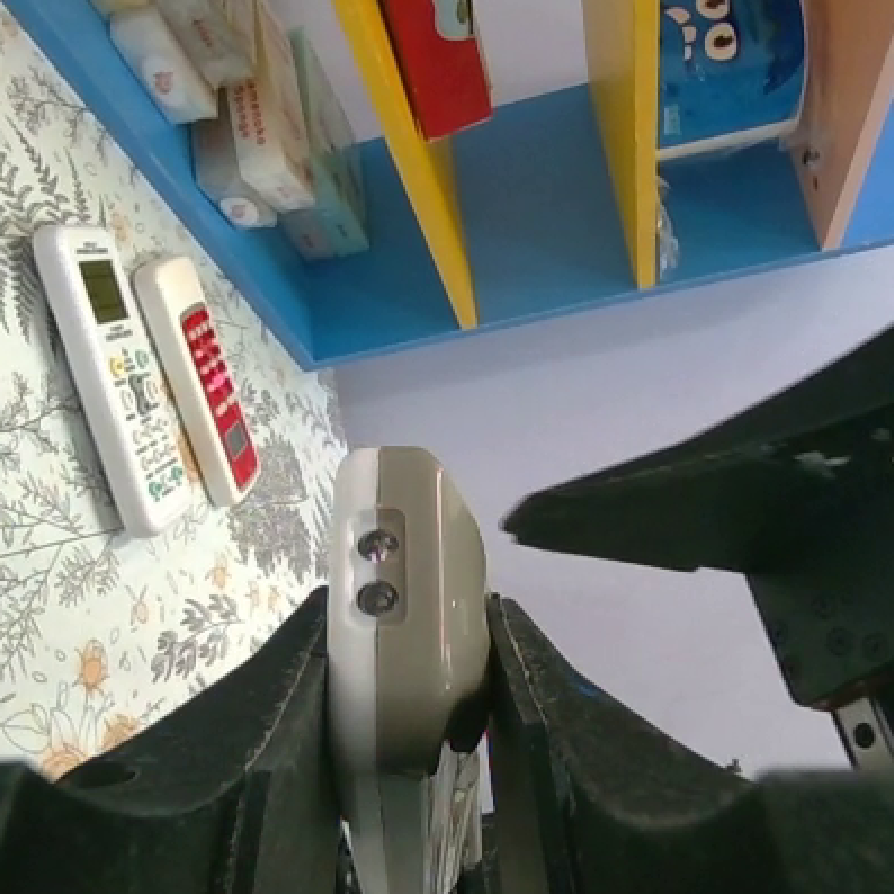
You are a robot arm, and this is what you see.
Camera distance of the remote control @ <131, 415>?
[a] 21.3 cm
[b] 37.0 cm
b
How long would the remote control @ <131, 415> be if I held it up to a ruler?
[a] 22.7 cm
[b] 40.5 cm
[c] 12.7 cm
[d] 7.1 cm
c
